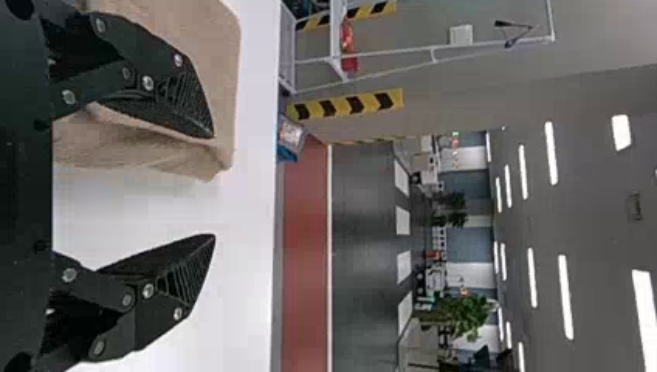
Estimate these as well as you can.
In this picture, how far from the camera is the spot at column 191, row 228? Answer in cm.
The spot at column 191, row 228 sits about 35.2cm away.

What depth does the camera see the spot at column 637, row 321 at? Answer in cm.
About 328.9cm.

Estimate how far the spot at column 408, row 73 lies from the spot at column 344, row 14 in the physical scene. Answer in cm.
I'd say 53.6cm.

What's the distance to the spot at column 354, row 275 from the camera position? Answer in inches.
About 152.1in from the camera.

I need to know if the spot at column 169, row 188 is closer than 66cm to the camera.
Yes

